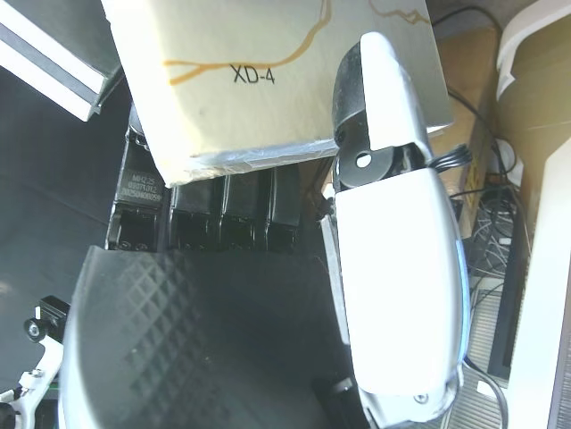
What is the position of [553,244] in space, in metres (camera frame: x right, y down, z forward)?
(0.519, 0.017, 0.581)

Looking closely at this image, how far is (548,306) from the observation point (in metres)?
0.542

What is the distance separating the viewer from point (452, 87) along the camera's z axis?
0.637 m

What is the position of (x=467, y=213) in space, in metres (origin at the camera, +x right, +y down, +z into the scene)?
(0.350, -0.046, 0.599)

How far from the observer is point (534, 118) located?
0.618m

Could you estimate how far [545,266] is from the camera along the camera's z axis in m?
0.583

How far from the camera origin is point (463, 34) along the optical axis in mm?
655

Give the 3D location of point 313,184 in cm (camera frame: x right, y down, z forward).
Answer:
(5.5, -15.0, 87.2)

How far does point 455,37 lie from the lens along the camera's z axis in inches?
26.24

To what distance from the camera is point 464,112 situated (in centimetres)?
60.4

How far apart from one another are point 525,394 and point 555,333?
12.7 cm

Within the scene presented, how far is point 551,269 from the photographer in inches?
22.20

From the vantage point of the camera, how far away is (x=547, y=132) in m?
0.629
